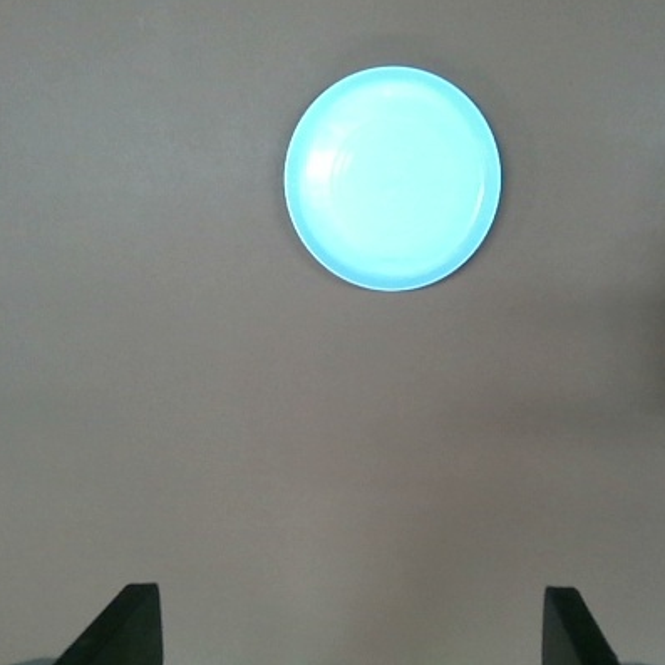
The light blue plate measures 183 mm across.
Measured from the camera, the light blue plate is 557 mm away.
